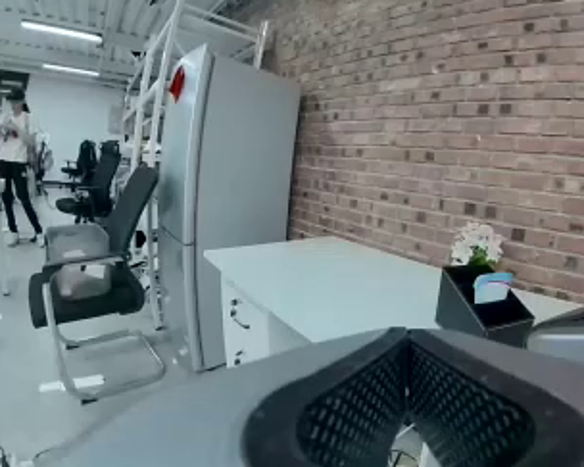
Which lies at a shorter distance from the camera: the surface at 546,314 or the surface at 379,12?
surface at 546,314
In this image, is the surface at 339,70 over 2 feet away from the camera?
yes
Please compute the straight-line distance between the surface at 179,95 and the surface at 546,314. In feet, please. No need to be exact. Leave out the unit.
5
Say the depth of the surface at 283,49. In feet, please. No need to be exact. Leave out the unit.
5
